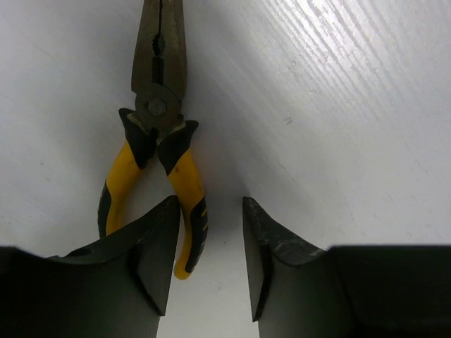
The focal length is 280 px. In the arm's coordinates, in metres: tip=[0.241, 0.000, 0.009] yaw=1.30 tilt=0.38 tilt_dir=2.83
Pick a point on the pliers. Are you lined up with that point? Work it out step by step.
Pliers: at (156, 126)
Where the gripper would land: (210, 202)
Error right in the picture ≈ -0.022 m
Error up in the picture ≈ 0.047 m
Picture right, in the arm's axes = (cos(yaw), sin(yaw)) = (cos(1.30), sin(1.30)) = (0.267, 0.964)
Picture up, in the arm's axes = (-sin(yaw), cos(yaw)) = (-0.964, 0.267)
Move = error right × picture right + error up × picture up = -0.022 × (0.267, 0.964) + 0.047 × (-0.964, 0.267) = (-0.051, -0.009) m
Goal = tip + move = (0.241, 0.000) + (-0.051, -0.009) = (0.190, -0.009) m
Length of the move = √((-0.051)² + (-0.009)²) = 0.052 m
Lined up (within 0.02 m)? 0.052 ≥ 0.02, so no
